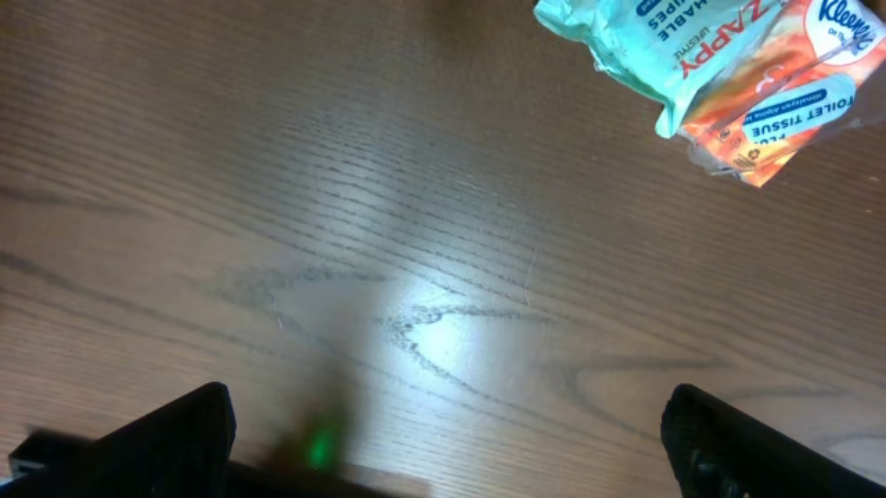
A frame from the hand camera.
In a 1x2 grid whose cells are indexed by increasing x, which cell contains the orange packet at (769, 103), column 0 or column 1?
Column 1.

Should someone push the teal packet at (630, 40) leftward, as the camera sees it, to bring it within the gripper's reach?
Yes.

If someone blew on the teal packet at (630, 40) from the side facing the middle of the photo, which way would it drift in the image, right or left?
Right.

